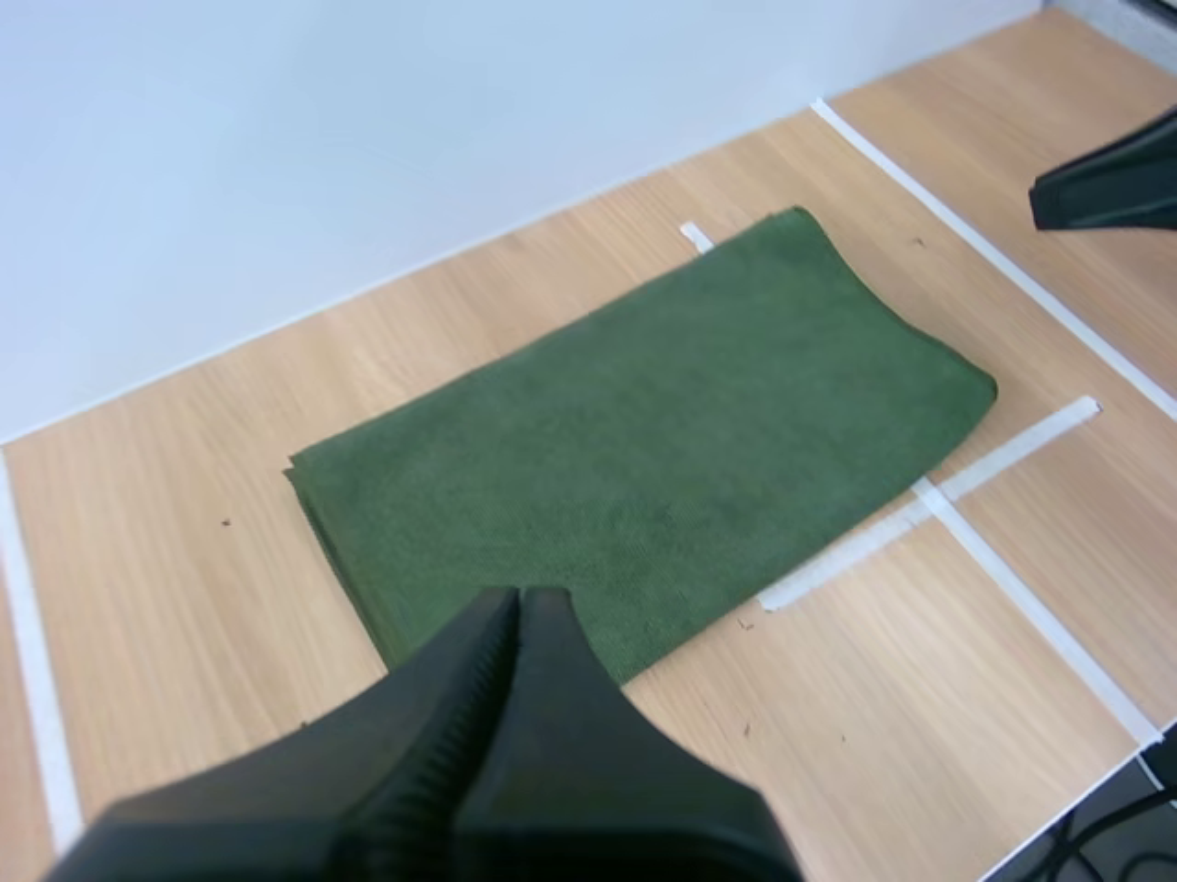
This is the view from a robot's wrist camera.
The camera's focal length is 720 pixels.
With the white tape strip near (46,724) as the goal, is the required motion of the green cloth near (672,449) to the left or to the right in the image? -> left
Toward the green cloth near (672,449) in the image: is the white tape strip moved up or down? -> up
